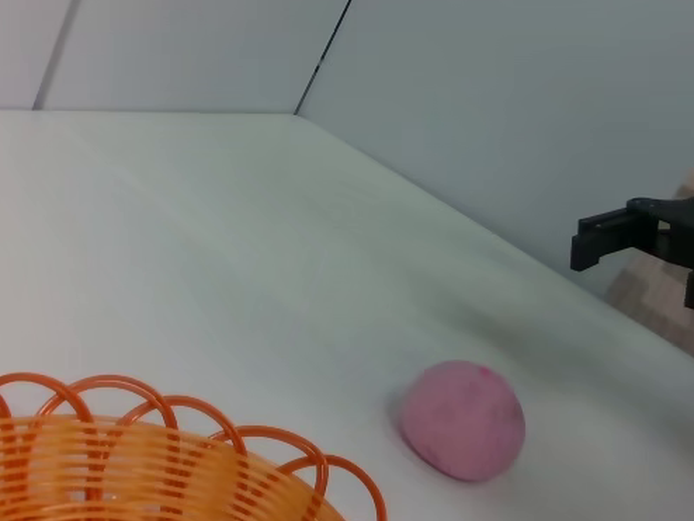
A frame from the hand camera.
What's the camera depth reading for the point at [160, 344]?
Maybe 15.9 in.
Which has more distance from the camera: the point at [358, 106] or the point at [152, 490]?
That's the point at [358, 106].
Along the viewing direction, how far away is the point at [132, 201]?
It's 20.7 in away.
Along the viewing direction, how far away is the point at [479, 475]?
The camera is 16.2 in from the point at [479, 475].
Check if the point at [523, 497] is closer to camera than the point at [507, 51].
Yep
